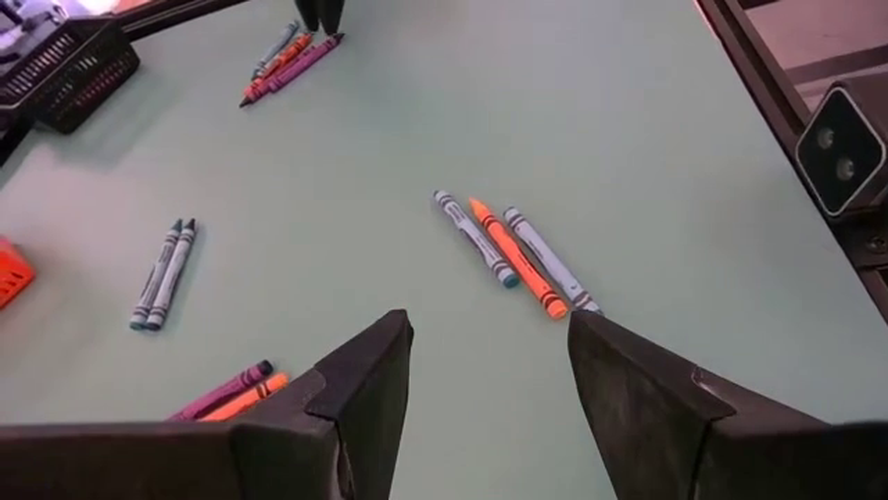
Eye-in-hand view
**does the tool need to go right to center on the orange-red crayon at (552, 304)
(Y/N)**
Y

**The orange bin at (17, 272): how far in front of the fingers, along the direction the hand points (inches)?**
9.4 in more.

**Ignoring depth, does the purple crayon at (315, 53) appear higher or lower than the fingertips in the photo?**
In the photo, the purple crayon at (315, 53) appears higher than the fingertips.

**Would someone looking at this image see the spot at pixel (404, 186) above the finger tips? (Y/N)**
Y.

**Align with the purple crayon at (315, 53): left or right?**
My answer: left.

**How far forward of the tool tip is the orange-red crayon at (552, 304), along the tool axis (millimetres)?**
104 mm along the approach axis.

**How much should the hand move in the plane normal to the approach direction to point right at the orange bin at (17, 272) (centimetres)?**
Move 36.3 cm left and 8.1 cm down.

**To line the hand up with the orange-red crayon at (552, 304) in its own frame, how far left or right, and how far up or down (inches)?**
Shift 1.6 in right and 1.7 in down.

